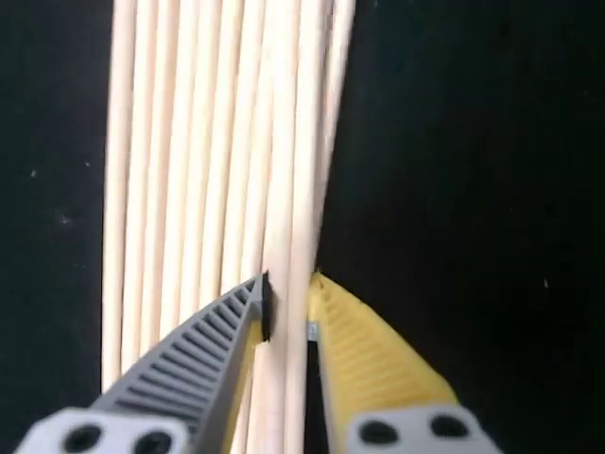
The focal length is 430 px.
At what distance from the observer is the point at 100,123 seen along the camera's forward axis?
120 mm

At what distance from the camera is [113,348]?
13.3 centimetres

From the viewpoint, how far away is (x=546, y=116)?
0.11 meters

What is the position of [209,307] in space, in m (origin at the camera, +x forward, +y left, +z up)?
(0.109, 0.021, -0.022)

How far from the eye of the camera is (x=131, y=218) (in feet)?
0.40

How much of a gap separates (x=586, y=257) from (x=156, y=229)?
0.380ft

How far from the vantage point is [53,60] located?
116 mm

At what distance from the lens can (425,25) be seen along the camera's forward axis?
10.6 cm

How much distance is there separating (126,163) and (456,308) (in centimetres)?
10.0

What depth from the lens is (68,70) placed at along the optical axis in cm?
11.7

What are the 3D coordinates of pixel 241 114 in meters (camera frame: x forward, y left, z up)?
(0.114, 0.013, 0.028)

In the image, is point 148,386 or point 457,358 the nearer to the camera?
point 148,386

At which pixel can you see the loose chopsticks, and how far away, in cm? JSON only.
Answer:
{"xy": [228, 142], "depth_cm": 11.6}

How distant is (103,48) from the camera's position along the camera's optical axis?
0.379 feet

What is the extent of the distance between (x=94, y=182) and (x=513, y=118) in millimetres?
114

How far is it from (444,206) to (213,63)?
7.1cm

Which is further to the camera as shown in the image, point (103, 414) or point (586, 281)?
point (586, 281)
